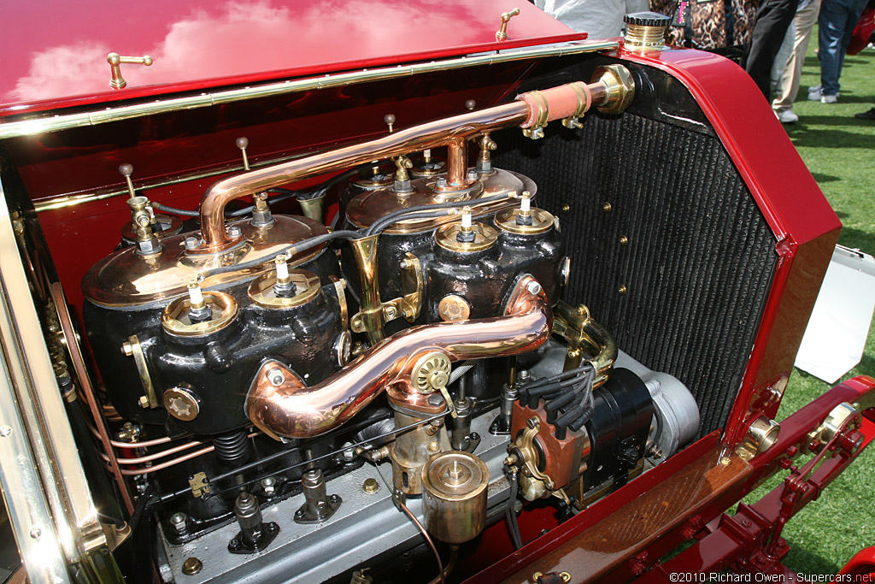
longest dimension the brass hub seen at <209, 327>
Roughly is fine. Best guess, 0.08 m.
Hey, which is nearer the camera, the brass hub seen at <209, 327> or the copper intake pipe seen at <410, 143>? Should be the brass hub.
